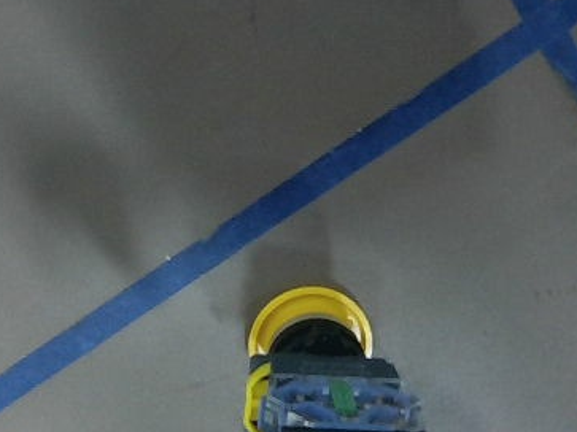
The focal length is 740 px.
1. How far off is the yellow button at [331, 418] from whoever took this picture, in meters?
0.166 m
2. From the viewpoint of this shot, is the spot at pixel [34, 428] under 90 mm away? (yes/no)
no
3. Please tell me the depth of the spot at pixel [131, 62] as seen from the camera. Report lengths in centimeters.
18.9 cm
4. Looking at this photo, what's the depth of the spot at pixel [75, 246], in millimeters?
200 mm
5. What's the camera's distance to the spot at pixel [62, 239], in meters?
0.200 m
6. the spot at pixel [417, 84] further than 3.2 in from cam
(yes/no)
yes
